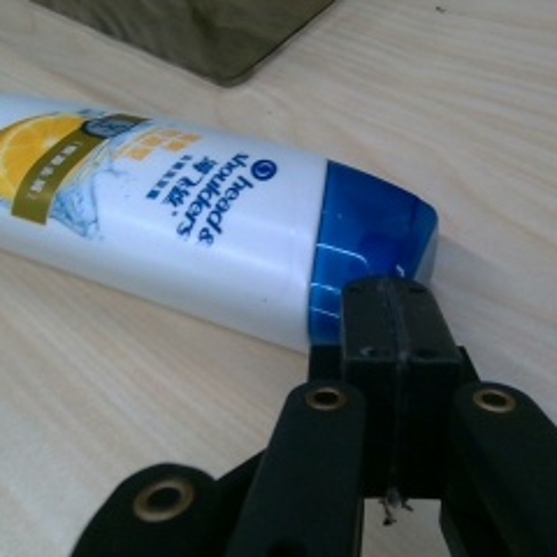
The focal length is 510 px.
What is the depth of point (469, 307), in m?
0.142
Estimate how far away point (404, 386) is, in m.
0.076
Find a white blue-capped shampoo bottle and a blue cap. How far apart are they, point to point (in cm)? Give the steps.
White blue-capped shampoo bottle: pixel (210, 219), depth ≈ 12.7 cm
Blue cap: pixel (377, 228), depth ≈ 11.0 cm
Difference in the image plane ≈ 4.1 cm
Depth difference = 12.7 - 11.0 = 1.7 cm
Straight-line distance = √(difference in the image plane² + depth difference²) = √(4.1² + 1.7²) = 4.4 cm
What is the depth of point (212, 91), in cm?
20.8
